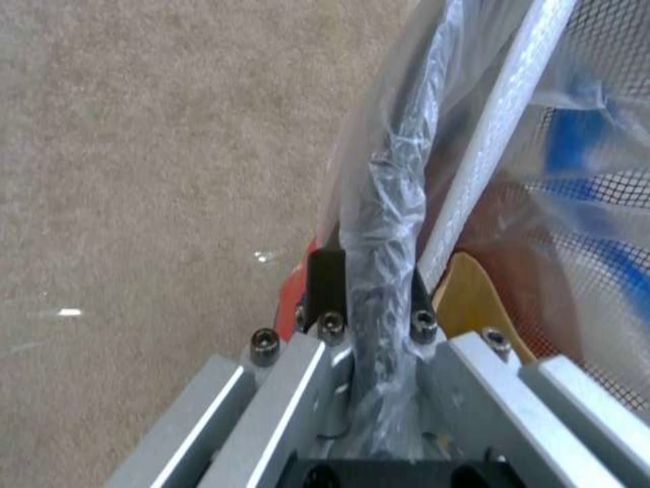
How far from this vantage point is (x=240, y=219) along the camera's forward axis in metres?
0.454

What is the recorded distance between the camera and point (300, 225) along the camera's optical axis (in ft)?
1.585

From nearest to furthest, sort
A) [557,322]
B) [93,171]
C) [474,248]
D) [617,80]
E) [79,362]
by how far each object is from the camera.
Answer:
[617,80]
[557,322]
[474,248]
[79,362]
[93,171]

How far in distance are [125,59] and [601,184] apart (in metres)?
0.541

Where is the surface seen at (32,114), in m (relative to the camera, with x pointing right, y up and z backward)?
(-0.357, 0.116, -0.399)

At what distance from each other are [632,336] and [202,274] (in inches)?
15.81

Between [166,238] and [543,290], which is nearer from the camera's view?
[543,290]

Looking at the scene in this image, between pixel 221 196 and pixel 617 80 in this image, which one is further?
pixel 221 196

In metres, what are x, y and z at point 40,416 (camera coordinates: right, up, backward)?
(-0.283, -0.130, -0.326)

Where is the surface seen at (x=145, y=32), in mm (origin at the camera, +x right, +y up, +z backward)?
(-263, 231, -483)

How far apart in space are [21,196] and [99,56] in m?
0.174

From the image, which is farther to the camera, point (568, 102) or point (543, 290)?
point (543, 290)

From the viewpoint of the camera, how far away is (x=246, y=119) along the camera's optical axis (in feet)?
1.642

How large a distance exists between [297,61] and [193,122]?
0.655 feet

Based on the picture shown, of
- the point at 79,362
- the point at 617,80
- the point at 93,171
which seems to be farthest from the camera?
the point at 93,171

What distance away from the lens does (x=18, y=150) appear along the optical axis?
0.384 m

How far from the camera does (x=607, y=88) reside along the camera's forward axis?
15.7 centimetres

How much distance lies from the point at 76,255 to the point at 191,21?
1.032ft

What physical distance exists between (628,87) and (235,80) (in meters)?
0.477

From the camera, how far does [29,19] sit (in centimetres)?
43.0

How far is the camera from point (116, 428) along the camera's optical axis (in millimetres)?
344

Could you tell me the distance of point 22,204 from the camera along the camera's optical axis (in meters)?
0.370

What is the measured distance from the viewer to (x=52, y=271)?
36.2cm
